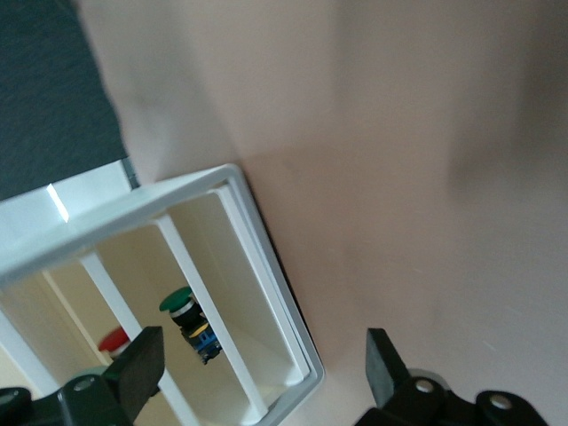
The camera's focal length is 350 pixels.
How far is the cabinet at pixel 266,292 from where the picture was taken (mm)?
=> about 376 millimetres
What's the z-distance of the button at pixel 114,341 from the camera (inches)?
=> about 13.9 inches
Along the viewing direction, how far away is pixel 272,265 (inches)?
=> about 14.5 inches
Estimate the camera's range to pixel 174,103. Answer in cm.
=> about 40.9 centimetres
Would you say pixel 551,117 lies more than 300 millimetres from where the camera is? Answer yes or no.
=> no
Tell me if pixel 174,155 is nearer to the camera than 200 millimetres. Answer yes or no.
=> no
